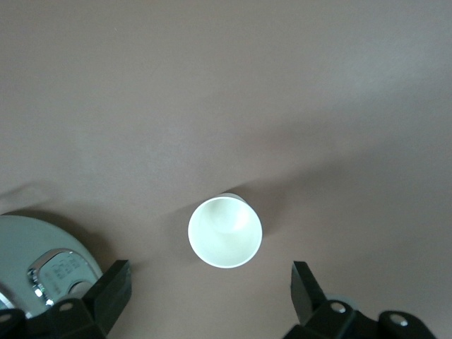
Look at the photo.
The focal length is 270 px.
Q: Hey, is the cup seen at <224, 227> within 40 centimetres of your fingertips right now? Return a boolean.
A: True
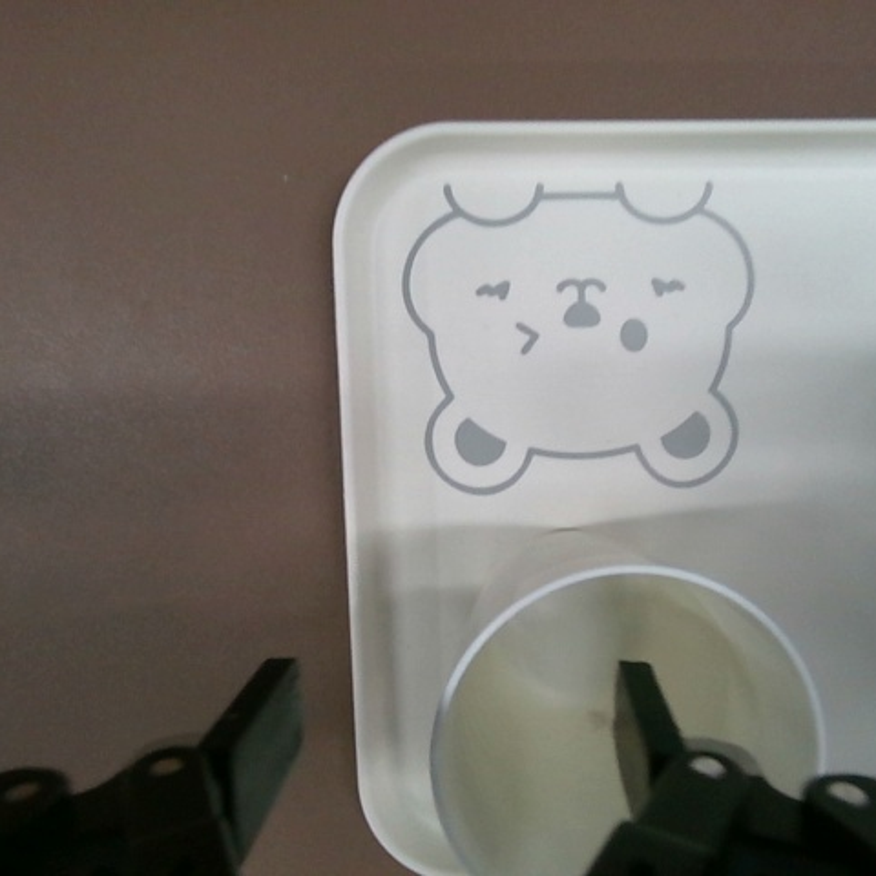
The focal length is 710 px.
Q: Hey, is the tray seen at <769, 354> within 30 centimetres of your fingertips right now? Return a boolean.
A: True
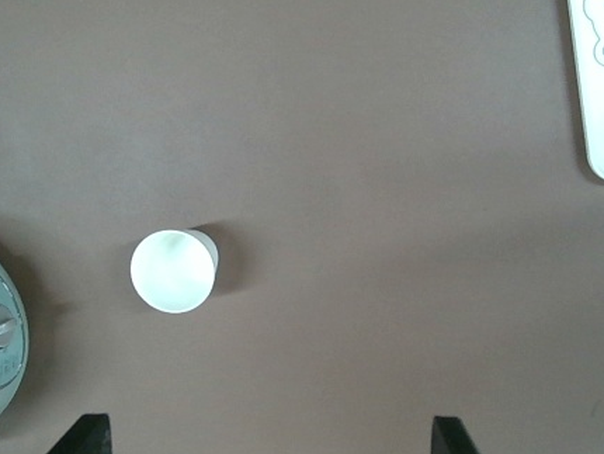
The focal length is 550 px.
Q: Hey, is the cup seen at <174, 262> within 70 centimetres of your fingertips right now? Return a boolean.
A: True
